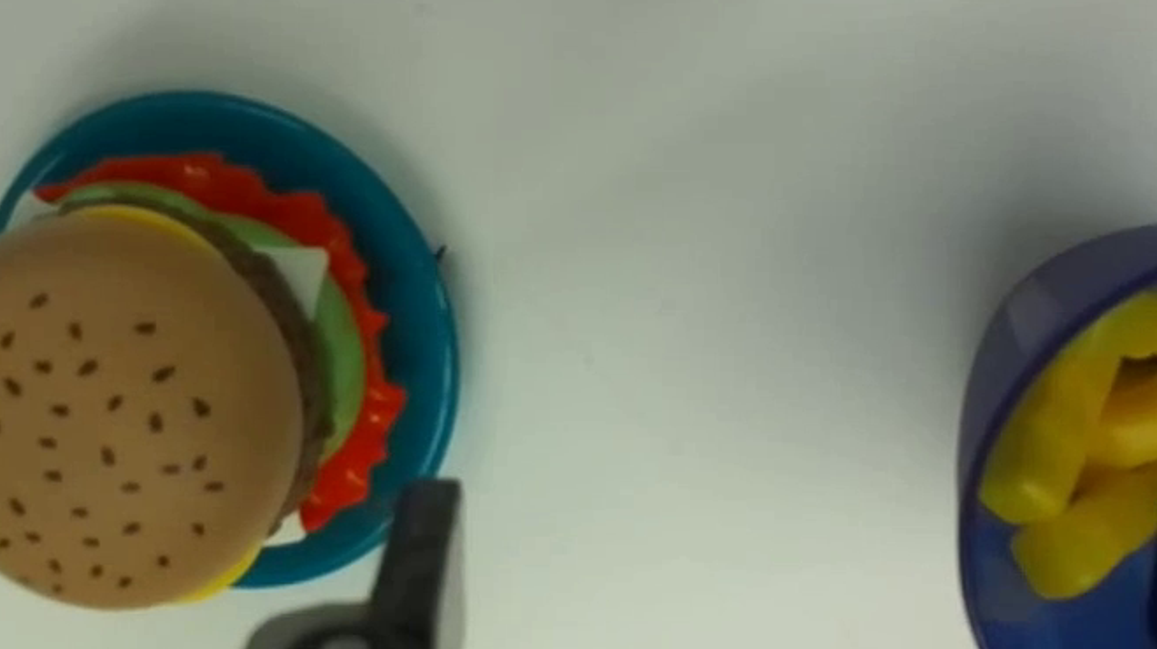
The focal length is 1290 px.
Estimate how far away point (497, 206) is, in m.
0.242
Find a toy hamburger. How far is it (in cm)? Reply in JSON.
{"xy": [155, 404], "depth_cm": 19.2}
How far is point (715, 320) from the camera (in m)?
0.241
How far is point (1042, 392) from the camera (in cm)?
19.4
